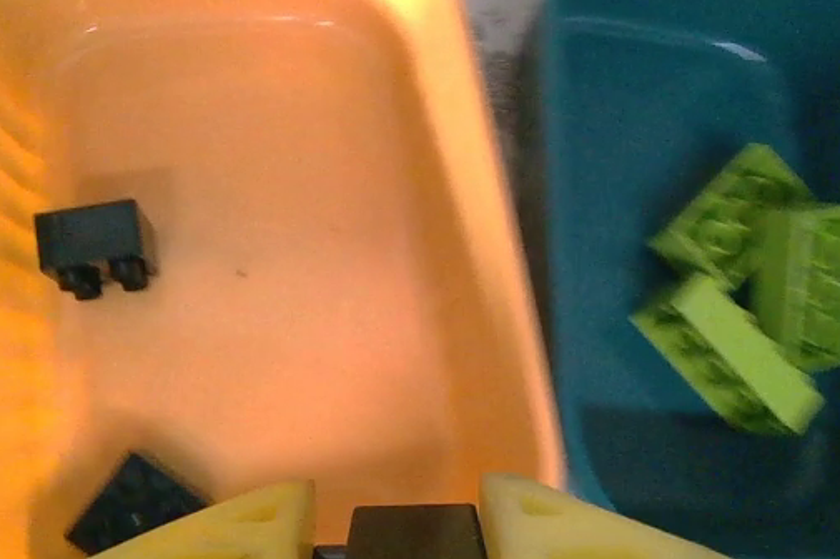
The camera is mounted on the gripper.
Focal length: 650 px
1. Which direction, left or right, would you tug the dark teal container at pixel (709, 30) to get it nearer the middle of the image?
left
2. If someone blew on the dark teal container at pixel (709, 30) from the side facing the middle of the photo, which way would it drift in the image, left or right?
right
